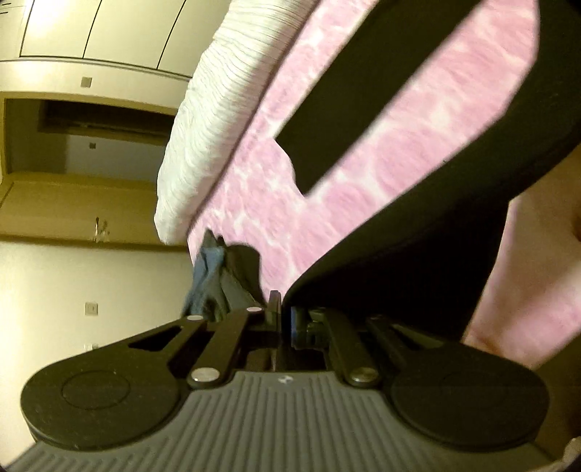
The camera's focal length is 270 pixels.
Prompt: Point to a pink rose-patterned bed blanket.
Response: (327, 189)

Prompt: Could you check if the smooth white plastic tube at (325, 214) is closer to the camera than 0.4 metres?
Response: The camera can't see the smooth white plastic tube from here.

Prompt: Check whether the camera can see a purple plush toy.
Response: no

